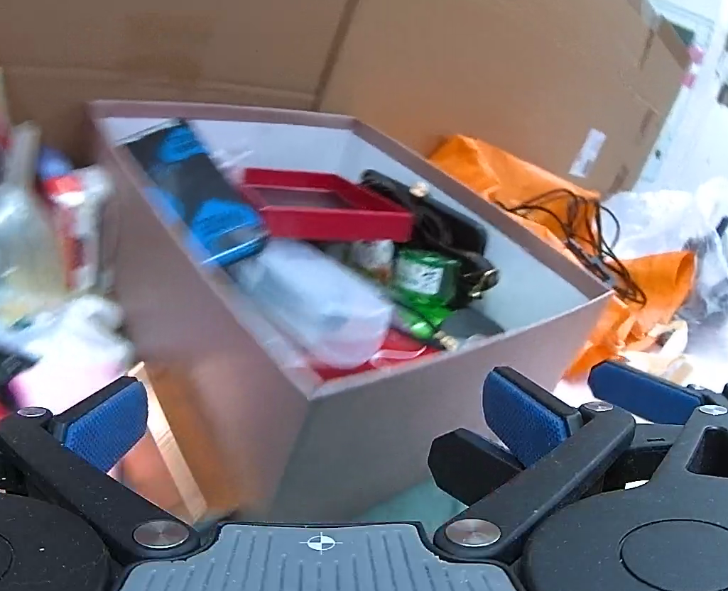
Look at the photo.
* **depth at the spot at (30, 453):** 7.5 centimeters
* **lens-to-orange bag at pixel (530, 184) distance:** 69.7 centimeters
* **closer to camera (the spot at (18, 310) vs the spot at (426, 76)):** the spot at (18, 310)
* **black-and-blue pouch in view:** yes
